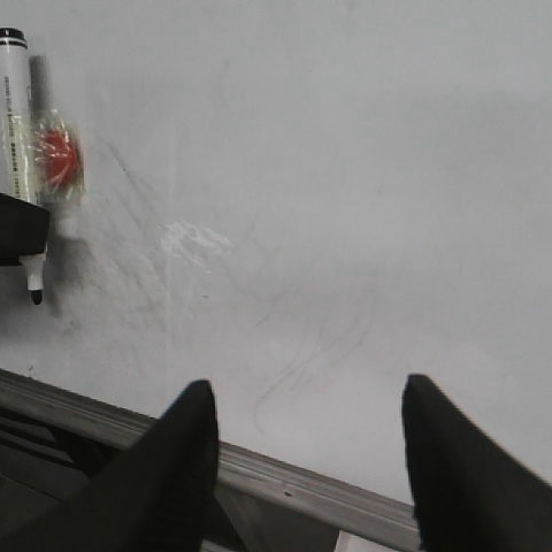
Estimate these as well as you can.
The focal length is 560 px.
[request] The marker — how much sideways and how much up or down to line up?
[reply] Go 14.8 cm to the left and 7.5 cm up.
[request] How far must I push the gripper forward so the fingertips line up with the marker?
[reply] Still 21.2 cm.
